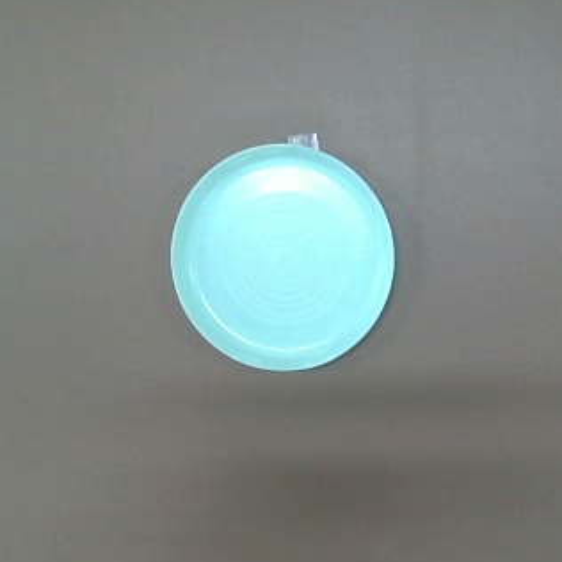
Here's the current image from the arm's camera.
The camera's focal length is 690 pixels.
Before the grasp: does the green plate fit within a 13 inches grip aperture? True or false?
True
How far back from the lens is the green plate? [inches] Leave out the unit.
22.9
